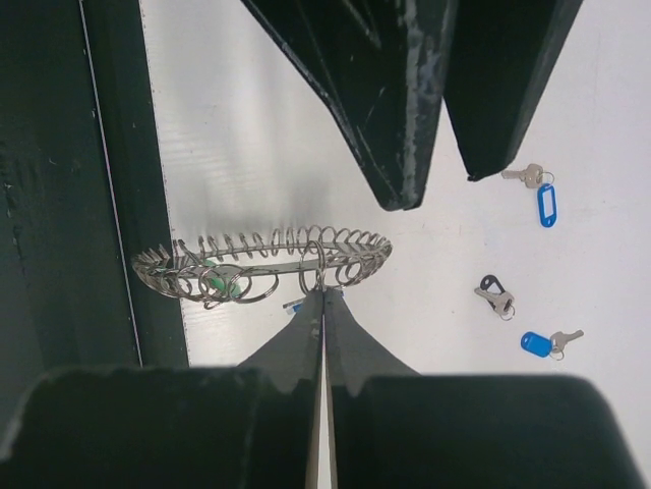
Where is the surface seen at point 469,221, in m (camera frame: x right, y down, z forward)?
(0.143, -0.028, 0.396)

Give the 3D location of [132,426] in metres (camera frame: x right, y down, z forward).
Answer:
(-0.015, 0.014, 0.031)

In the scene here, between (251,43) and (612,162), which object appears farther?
(612,162)

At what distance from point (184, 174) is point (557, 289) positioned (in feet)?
1.368

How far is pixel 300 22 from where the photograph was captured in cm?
8.9

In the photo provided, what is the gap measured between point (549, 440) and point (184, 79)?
0.320 m

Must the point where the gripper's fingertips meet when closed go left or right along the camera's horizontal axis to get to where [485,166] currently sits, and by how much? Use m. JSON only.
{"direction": "right", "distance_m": 0.043}

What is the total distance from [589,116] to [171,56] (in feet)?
1.386

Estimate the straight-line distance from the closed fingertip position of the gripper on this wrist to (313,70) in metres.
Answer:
0.083

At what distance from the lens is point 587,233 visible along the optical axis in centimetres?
45.5

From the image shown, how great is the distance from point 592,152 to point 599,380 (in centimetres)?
29.0

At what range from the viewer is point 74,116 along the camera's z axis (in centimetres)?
27.0

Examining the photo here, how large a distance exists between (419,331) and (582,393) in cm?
37.9

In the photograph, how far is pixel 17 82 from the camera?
0.840 feet

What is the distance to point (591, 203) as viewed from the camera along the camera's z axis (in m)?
0.449

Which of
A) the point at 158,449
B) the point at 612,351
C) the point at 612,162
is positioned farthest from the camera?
the point at 612,351

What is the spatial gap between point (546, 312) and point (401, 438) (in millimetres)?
494

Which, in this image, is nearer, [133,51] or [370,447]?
[370,447]

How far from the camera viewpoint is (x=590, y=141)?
433 mm

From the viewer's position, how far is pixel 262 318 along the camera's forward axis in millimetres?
342

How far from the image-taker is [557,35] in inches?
3.14

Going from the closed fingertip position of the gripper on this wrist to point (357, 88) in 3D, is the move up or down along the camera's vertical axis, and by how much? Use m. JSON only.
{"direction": "up", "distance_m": 0.052}

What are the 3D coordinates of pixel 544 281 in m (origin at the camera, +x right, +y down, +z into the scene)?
(0.246, 0.036, 0.445)

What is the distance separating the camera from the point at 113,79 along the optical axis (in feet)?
0.905

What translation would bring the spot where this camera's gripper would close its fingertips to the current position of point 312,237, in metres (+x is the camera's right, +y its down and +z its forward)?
(-0.011, -0.028, 0.192)

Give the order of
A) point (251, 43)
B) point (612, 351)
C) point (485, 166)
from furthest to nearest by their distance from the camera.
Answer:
1. point (612, 351)
2. point (251, 43)
3. point (485, 166)
